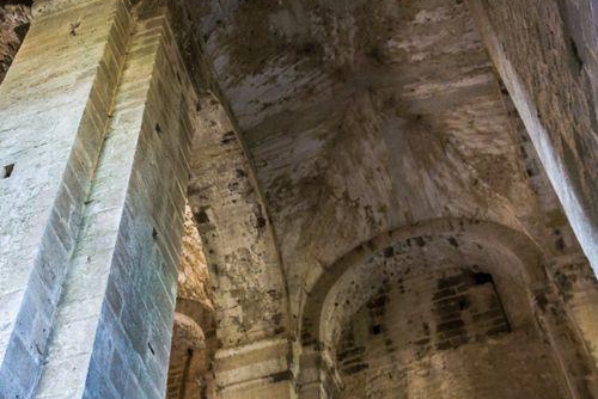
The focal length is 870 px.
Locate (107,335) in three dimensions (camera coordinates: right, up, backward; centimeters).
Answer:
(-79, -56, -352)

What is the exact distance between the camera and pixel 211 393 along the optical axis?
25.1ft

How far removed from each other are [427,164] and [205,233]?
2.41 metres

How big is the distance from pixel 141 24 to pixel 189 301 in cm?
438

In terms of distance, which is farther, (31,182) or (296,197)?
(296,197)

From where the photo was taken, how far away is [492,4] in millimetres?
5473

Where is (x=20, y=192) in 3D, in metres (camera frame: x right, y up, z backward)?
(-1.29, 0.03, -3.96)

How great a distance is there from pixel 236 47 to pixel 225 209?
5.30 ft

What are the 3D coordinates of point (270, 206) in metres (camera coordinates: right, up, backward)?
(-0.29, -0.07, -8.84)

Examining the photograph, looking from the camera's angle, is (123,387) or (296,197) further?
(296,197)

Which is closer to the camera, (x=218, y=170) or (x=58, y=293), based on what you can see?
(x=58, y=293)

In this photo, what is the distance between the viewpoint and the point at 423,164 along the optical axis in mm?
9101

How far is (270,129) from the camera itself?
872 cm

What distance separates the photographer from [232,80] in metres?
8.06

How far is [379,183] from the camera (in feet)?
30.1

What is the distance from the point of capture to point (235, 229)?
27.9 ft

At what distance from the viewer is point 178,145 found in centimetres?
553

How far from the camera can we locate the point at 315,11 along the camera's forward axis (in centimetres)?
815

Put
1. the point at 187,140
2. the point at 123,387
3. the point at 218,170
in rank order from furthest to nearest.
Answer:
the point at 218,170 > the point at 187,140 > the point at 123,387

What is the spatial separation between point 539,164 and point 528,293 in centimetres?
121

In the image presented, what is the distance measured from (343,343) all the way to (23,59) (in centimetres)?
477

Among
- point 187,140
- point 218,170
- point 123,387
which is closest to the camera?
point 123,387

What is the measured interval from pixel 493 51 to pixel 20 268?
13.8ft
